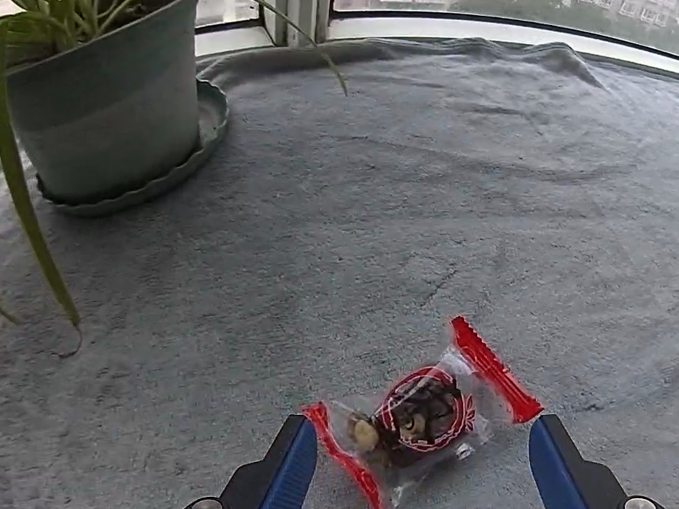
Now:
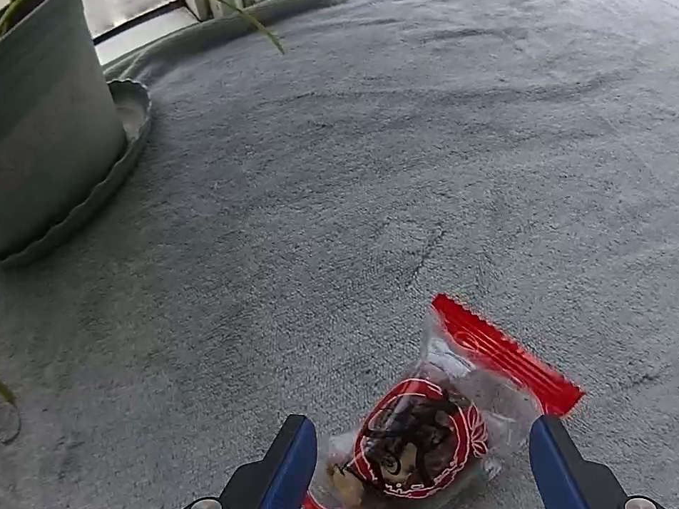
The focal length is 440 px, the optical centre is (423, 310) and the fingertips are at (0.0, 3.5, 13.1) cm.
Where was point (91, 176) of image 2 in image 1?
[171, 159]
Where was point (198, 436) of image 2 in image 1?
[237, 386]
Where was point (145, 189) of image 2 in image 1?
[214, 182]
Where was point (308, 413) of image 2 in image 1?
[332, 384]
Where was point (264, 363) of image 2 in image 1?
[302, 341]
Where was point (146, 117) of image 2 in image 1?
[223, 120]
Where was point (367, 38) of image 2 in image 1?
[417, 98]
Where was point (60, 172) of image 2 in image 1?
[149, 148]
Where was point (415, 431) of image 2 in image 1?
[429, 403]
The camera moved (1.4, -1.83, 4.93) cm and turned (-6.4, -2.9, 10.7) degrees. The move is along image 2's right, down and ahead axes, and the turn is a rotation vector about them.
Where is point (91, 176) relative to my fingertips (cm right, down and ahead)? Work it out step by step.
Same point in image 1: (171, 159)
Lens distortion: too large to triangulate
Depth by eye ≈ 17.7 cm
Right of the camera ≈ -17.7 cm
Down from the camera ≈ -7.1 cm
From the fingertips = (right, down, depth) - fingertips = (-17.7, -7.1, 17.7) - (0.0, 3.5, 13.1) = (-17.7, -10.6, 4.6) cm
Between the fingers? no
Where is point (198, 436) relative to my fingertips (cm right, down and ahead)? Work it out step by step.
Same point in image 1: (237, 386)
Lens distortion: too large to triangulate
Depth by eye ≈ 14.0 cm
Right of the camera ≈ -8.1 cm
Down from the camera ≈ 4.6 cm
From the fingertips = (right, down, depth) - fingertips = (-8.1, 4.6, 14.0) - (0.0, 3.5, 13.1) = (-8.1, 1.1, 0.9) cm
Between the fingers? no
